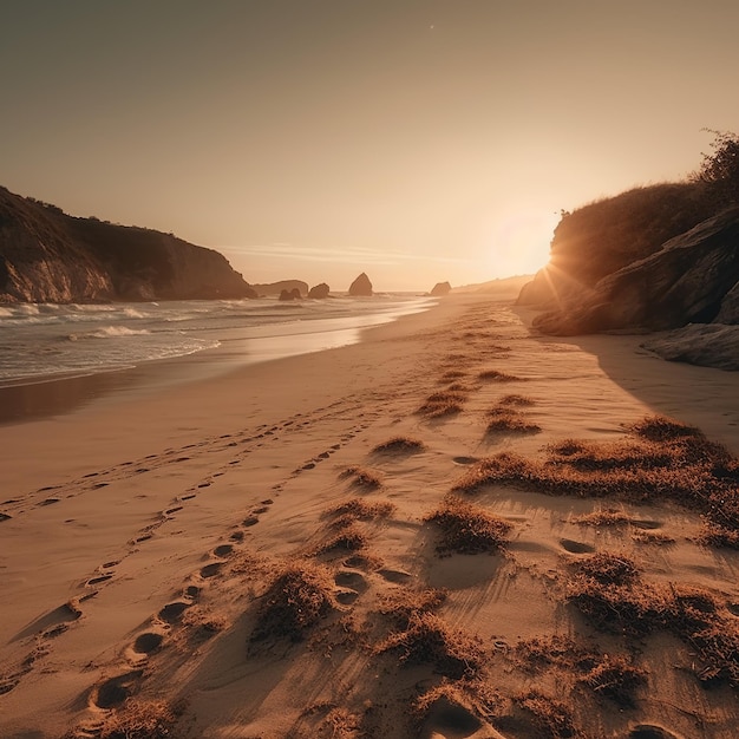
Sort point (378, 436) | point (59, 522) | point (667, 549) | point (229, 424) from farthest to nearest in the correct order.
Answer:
point (229, 424) > point (378, 436) > point (59, 522) > point (667, 549)

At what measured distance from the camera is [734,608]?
2.73 meters

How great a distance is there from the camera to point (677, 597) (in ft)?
9.26

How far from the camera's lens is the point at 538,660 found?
98.7 inches

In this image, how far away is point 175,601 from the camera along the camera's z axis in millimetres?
3334

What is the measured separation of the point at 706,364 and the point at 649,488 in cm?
722

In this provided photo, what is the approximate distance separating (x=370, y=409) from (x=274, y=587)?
19.5 ft

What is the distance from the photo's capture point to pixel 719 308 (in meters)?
13.5

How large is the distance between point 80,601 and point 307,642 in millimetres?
1952

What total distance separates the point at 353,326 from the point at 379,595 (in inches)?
1167

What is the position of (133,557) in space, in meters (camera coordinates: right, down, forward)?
(-2.12, 1.70, 4.04)

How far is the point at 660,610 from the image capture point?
2.73 meters

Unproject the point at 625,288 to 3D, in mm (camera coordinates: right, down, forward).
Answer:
(8933, -2826, 15688)

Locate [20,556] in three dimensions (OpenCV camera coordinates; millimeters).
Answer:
(-3276, 1757, 4215)

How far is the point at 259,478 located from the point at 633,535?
4168 mm

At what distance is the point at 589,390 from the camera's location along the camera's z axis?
8523 millimetres

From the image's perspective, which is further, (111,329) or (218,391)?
(111,329)

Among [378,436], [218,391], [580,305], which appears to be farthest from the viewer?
[580,305]

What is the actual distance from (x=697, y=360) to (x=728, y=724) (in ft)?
32.4

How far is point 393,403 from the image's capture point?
9359 mm

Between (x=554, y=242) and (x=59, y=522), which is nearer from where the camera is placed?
(x=59, y=522)

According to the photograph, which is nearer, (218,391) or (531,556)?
(531,556)

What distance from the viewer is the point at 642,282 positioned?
15.3 meters
